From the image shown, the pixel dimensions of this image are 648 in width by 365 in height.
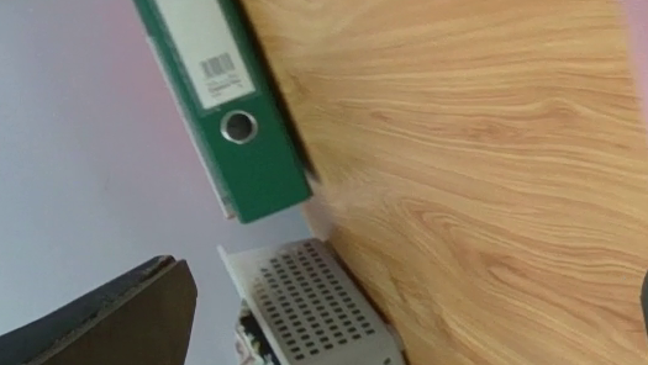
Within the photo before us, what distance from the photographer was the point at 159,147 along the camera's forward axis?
3.190ft

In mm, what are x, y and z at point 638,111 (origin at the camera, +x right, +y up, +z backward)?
(94, 21, -226)

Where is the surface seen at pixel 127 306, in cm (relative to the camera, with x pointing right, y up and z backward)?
(-2.8, -1.8, -12.0)

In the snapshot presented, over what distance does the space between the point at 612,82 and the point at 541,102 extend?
0.165 ft

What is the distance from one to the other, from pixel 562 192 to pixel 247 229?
723 millimetres

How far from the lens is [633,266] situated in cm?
27.2

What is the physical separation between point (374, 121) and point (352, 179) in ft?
0.43

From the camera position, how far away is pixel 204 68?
2.316ft

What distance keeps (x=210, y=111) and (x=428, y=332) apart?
0.892 ft

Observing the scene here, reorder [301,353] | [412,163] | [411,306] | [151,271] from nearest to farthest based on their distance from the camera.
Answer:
[151,271] < [412,163] < [411,306] < [301,353]

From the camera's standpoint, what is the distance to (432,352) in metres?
0.64

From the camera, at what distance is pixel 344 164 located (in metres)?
0.63

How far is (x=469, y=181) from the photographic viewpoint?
0.39m

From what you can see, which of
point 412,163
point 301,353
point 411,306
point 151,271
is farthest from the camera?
point 301,353

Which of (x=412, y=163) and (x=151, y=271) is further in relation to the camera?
(x=412, y=163)

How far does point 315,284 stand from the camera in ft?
2.65

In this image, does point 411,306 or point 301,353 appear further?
point 301,353

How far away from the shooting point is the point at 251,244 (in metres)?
1.00

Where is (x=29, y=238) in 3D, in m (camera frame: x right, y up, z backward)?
(-0.334, -0.064, -0.960)

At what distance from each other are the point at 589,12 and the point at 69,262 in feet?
2.77

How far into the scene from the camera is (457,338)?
550mm

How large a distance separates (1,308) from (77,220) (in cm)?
13.1
